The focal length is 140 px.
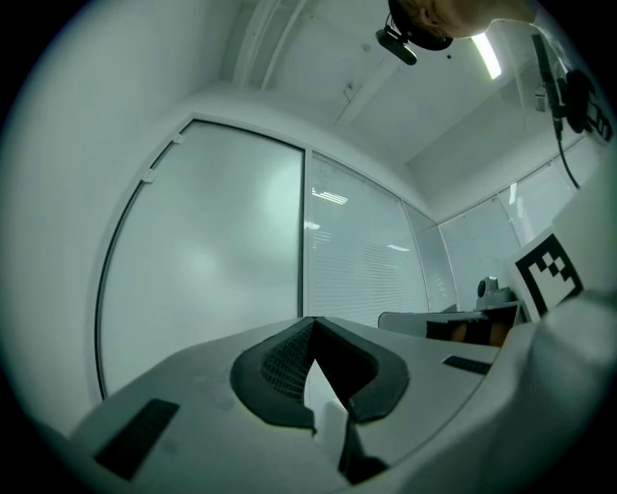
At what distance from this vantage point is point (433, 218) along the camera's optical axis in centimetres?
203.6

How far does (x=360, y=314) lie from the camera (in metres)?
0.775

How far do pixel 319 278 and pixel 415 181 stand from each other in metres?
2.820

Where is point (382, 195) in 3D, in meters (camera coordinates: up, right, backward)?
(0.522, 0.728, -1.359)

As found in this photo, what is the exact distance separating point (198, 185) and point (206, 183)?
4.5 cm

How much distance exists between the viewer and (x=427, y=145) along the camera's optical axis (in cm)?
203.9

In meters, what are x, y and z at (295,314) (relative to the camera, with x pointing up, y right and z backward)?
(-0.308, -0.070, -0.627)

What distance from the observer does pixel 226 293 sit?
0.526 meters

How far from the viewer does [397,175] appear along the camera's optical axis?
1.869m

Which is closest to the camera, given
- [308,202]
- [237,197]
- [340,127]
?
[237,197]

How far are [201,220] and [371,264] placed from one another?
101.2 centimetres

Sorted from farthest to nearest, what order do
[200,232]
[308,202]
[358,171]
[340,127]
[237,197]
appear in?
[340,127]
[358,171]
[308,202]
[237,197]
[200,232]

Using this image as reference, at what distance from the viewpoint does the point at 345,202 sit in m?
1.032

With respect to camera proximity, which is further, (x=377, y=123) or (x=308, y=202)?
(x=377, y=123)

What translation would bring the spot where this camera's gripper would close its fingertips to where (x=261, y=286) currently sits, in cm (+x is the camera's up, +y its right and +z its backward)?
(-11.9, -22.1, -49.3)

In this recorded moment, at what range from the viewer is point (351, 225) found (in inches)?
38.40

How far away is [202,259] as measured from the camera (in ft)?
1.718

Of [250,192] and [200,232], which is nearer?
[200,232]

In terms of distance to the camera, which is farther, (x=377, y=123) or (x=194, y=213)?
(x=377, y=123)

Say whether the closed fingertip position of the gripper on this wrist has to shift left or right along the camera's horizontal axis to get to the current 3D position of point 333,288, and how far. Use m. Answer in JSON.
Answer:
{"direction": "right", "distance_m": 0.108}

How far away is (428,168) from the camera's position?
2178 millimetres

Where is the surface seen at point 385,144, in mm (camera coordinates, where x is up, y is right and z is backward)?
(1836, 1332, -2139)

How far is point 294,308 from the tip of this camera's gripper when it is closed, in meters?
0.579

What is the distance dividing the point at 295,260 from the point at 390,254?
2.669 feet

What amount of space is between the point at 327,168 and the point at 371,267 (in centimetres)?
82.9

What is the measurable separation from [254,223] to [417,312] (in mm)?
1434

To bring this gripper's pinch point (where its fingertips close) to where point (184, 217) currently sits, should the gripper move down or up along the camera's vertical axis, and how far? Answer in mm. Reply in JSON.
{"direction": "up", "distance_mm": 184}
